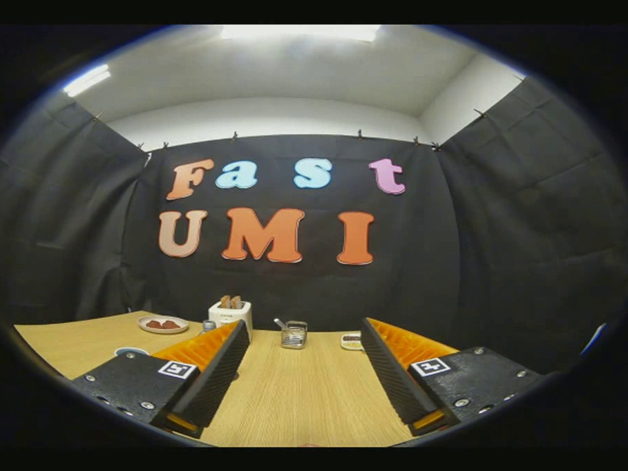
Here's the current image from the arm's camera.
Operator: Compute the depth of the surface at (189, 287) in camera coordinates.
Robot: 934 mm
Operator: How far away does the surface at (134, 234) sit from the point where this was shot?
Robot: 965 mm
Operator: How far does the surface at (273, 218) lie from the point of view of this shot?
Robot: 1009 mm
